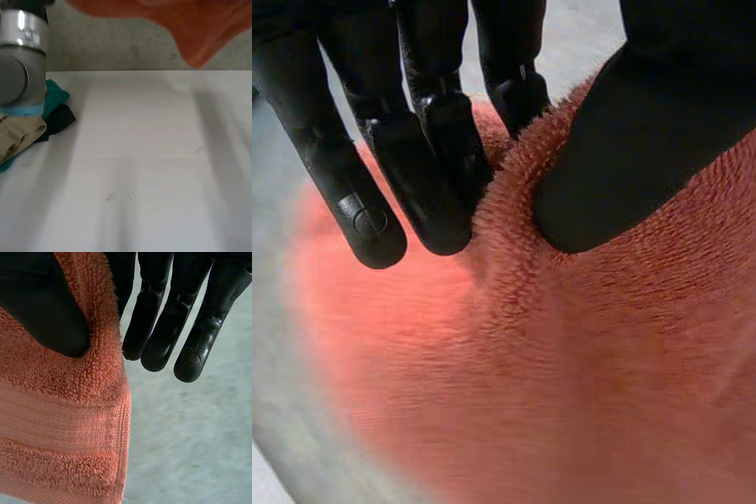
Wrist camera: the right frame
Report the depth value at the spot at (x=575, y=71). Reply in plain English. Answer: The estimated depth of the spot at (x=575, y=71) from the camera is 791 mm.
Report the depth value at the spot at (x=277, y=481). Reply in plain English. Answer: The estimated depth of the spot at (x=277, y=481) from the camera is 683 mm.
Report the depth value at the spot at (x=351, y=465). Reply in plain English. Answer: The estimated depth of the spot at (x=351, y=465) from the camera is 634 mm.
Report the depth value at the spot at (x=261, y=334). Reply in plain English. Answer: The estimated depth of the spot at (x=261, y=334) from the camera is 830 mm.
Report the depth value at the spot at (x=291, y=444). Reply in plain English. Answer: The estimated depth of the spot at (x=291, y=444) from the camera is 693 mm.
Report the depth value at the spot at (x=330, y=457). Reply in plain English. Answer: The estimated depth of the spot at (x=330, y=457) from the camera is 653 mm.
